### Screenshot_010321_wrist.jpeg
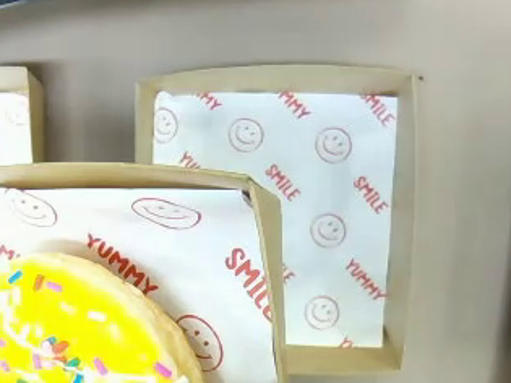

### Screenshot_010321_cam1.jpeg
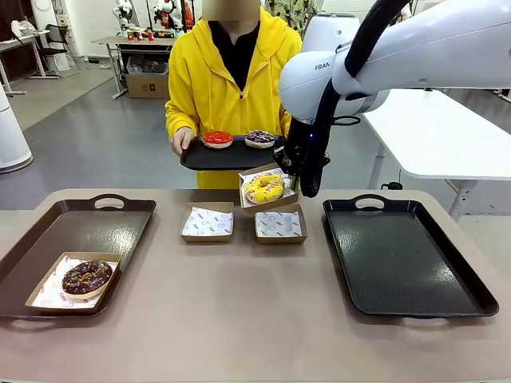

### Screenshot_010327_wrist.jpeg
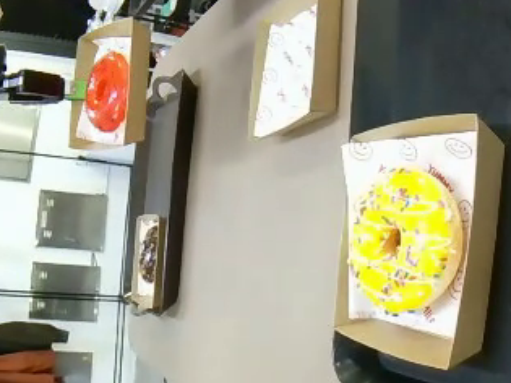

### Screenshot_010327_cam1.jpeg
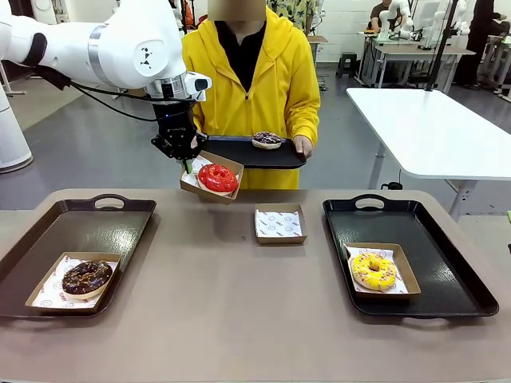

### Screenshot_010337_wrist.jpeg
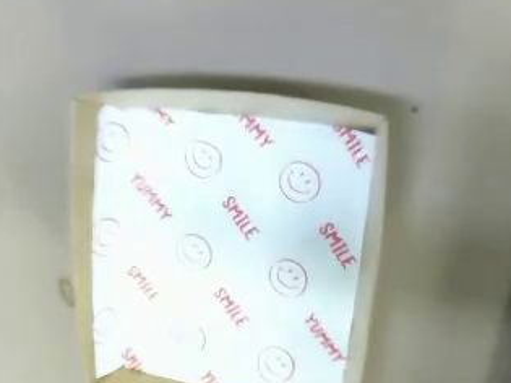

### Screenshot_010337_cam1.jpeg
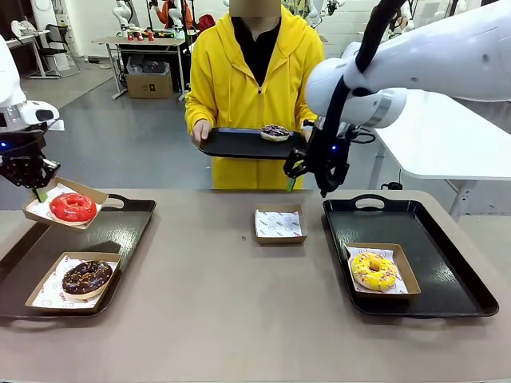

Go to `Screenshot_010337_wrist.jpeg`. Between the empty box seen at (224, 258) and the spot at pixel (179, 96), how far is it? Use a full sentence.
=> The vector from the spot at pixel (179, 96) to the empty box seen at (224, 258) has a length of 7.7 cm.
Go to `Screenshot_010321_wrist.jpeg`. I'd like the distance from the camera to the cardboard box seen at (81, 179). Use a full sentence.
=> The depth at the cardboard box seen at (81, 179) is 14.7 cm.
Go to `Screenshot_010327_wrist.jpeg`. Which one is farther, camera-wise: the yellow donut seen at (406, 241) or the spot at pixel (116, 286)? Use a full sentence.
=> Of the yellow donut seen at (406, 241) and the spot at pixel (116, 286), the one with the larger depth is the spot at pixel (116, 286).
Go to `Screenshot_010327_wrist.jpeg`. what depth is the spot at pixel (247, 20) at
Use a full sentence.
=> Relative to the camera, the spot at pixel (247, 20) sits at a depth of 76.8 cm.
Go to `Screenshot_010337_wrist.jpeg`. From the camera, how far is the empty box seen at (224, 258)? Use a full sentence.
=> The depth of the empty box seen at (224, 258) is 26.5 cm.
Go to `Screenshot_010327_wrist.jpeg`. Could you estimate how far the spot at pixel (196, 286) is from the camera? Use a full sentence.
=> The depth at the spot at pixel (196, 286) is 80.4 cm.
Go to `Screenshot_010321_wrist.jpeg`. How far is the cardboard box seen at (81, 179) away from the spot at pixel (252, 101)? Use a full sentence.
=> The estimated distance from the spot at pixel (252, 101) to the cardboard box seen at (81, 179) is 16.3 cm.
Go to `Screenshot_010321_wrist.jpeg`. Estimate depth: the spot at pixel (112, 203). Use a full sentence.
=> The spot at pixel (112, 203) is at a depth of 14.2 cm.
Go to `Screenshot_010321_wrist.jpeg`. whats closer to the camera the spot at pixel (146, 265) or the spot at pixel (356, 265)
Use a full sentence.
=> The spot at pixel (146, 265) and the spot at pixel (356, 265) differ in depth, and the closer of them is the spot at pixel (146, 265).
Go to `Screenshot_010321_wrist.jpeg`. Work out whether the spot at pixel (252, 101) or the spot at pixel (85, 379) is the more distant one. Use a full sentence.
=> Checking the spot at pixel (252, 101) against the spot at pixel (85, 379), the farther from the camera turns out to be the spot at pixel (252, 101).
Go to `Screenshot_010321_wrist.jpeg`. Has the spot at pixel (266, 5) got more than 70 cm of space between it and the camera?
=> Nope
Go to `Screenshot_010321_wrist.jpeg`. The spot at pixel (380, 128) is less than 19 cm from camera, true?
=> Nope
